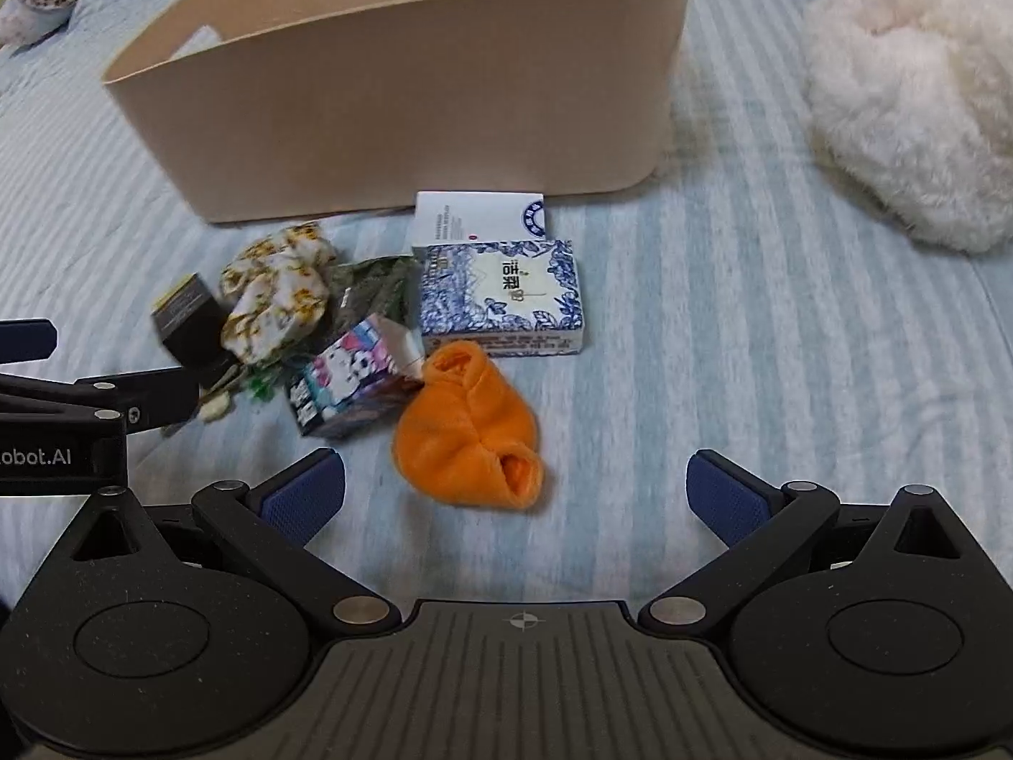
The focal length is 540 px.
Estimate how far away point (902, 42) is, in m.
0.211
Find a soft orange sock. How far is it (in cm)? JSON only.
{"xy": [469, 436], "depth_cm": 17.9}
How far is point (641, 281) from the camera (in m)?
0.236
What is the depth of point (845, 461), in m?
0.185
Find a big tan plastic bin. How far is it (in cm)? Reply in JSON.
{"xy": [396, 113], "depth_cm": 20.7}
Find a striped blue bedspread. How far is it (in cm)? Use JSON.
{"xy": [741, 329], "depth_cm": 21.9}
